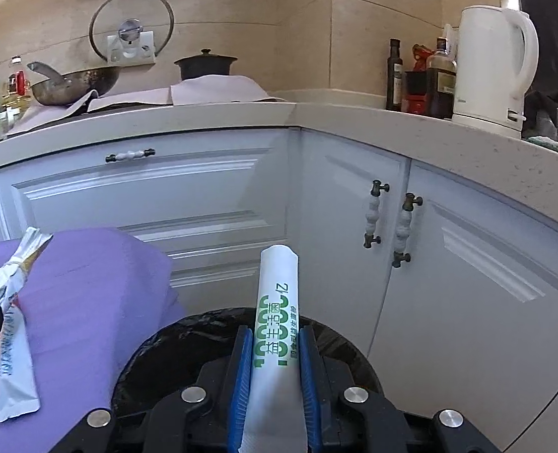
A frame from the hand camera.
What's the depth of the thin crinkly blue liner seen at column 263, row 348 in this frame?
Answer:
thin crinkly blue liner not visible
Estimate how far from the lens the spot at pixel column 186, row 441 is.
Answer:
approx. 5.6cm
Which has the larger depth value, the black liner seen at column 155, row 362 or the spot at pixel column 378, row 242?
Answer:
the spot at pixel column 378, row 242
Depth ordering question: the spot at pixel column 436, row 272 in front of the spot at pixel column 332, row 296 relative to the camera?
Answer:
yes
